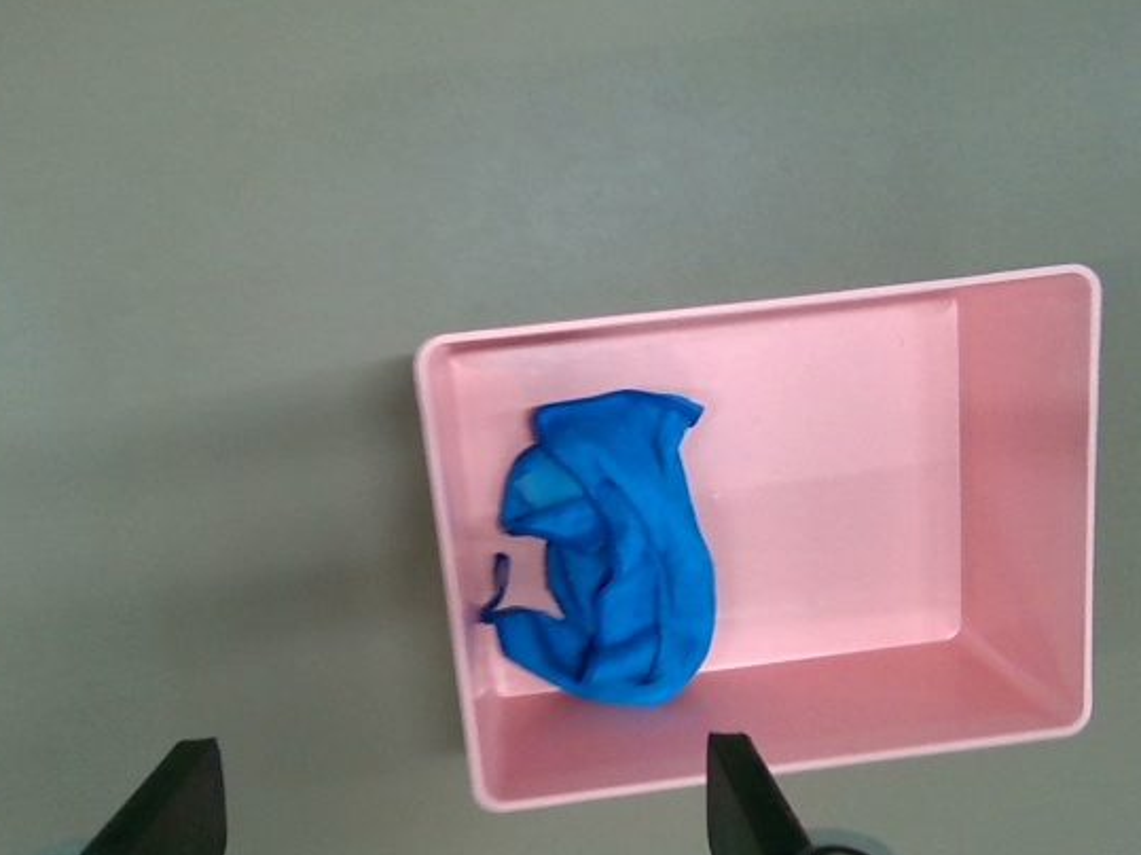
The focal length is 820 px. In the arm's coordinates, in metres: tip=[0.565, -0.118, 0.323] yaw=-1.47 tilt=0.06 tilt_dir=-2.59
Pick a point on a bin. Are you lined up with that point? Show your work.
Bin: at (1023, 362)
Going straight down, the gripper lands at: (481, 460)
Offset right in the image ≈ 0.291 m
Offset up in the image ≈ 0.057 m
Image right, in the arm's axes = (cos(yaw), sin(yaw)) = (cos(-1.47), sin(-1.47)) = (0.101, -0.995)
Image up, in the arm's axes = (-sin(yaw), cos(yaw)) = (0.995, 0.101)
Move = offset right · image right + offset up · image up = 0.291 · (0.101, -0.995) + 0.057 · (0.995, 0.101) = (0.086, -0.284) m
New position = tip + move = (0.565, -0.118) + (0.086, -0.284) = (0.651, -0.402) m
Distance to move = √(0.086² + (-0.284)²) = 0.297 m
Lined up (within 0.02 m)? 0.297 ≥ 0.02, so no
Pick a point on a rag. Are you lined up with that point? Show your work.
Rag: at (614, 542)
Going straight down, the gripper lands at: (481, 460)
Offset right in the image ≈ 0.074 m
Offset up in the image ≈ -0.043 m
Image right, in the arm's axes = (cos(yaw), sin(yaw)) = (cos(-1.47), sin(-1.47)) = (0.101, -0.995)
Image up, in the arm's axes = (-sin(yaw), cos(yaw)) = (0.995, 0.101)
Move = offset right · image right + offset up · image up = 0.074 · (0.101, -0.995) + (-0.043) · (0.995, 0.101) = (-0.035, -0.078) m
New position = tip + move = (0.565, -0.118) + (-0.035, -0.078) = (0.530, -0.196) m
Distance to move = √((-0.035)² + (-0.078)²) = 0.085 m
Lined up (within 0.02 m)? 0.085 ≥ 0.02, so no
